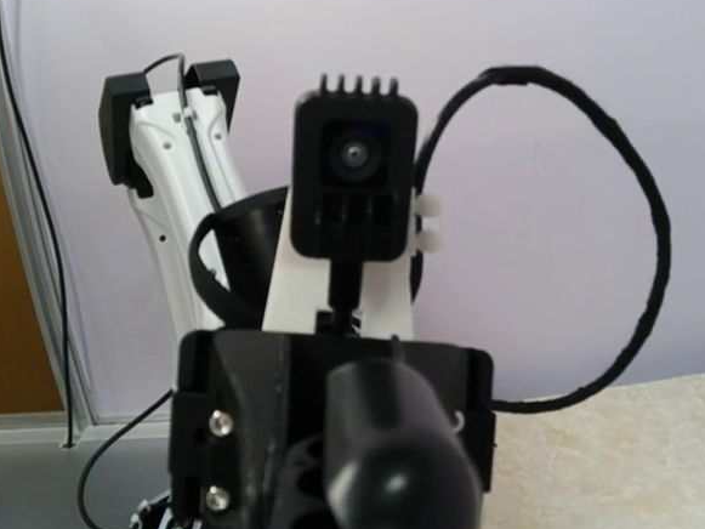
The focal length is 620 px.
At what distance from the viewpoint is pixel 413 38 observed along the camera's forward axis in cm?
66.3

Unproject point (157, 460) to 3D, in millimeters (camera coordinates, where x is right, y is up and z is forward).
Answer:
(-232, -233, 698)

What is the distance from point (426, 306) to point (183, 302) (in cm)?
37.2

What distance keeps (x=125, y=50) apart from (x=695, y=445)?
76.8cm

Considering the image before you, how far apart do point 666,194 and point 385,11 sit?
41.3 cm

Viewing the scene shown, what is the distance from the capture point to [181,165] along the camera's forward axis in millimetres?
371

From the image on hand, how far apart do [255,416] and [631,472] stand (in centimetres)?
57.4

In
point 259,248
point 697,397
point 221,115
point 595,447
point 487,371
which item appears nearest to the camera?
point 487,371

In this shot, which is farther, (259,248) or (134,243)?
(134,243)

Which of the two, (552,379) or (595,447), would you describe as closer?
(595,447)

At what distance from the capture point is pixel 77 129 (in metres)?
0.68

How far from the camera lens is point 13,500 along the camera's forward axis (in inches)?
24.73

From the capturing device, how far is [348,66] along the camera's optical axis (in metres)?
0.67

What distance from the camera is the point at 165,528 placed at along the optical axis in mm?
583

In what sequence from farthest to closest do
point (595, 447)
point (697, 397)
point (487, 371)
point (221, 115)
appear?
1. point (697, 397)
2. point (595, 447)
3. point (221, 115)
4. point (487, 371)

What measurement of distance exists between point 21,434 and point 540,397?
27.87 inches

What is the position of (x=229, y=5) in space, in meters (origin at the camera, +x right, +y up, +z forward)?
(-0.134, 0.285, 0.644)

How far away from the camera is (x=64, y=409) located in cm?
80.5

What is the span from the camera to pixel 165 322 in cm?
75.9

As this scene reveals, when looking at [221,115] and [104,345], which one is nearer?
[221,115]

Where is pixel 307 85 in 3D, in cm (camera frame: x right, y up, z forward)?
(-4.9, 19.9, 67.2)

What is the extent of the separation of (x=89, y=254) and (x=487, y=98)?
513 mm

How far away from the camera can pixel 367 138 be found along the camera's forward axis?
6.93 inches
